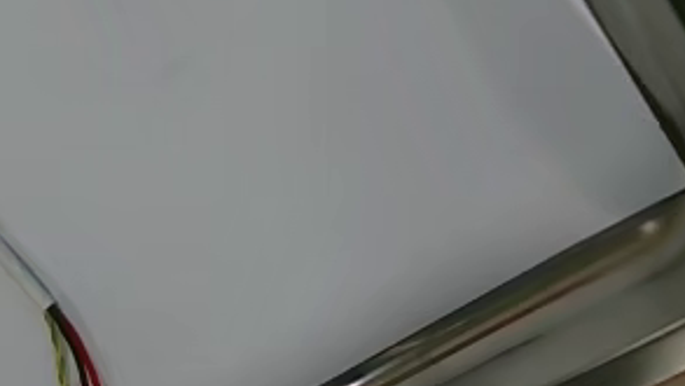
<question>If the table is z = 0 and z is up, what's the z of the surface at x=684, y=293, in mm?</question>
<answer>approx. 27 mm</answer>
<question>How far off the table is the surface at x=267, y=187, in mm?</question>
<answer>approx. 0 mm</answer>
